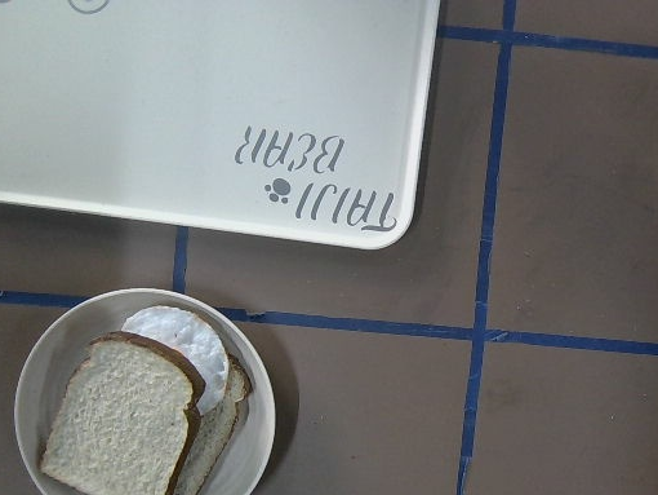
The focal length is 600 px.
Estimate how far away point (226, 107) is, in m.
0.473
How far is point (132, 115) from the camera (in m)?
0.471
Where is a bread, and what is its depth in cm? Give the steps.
Pixel: (125, 423)
Edge pixels: (63, 399), (190, 446)
Size in the image = sqrt((190 - 63)**2 + (446 - 399)**2) = 135 px
Actual size ~ 10.4 cm
Depth = focal length * actual size / size in the image = 600 * 10.4 / 135 = 46.2 cm
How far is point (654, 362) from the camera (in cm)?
49.6
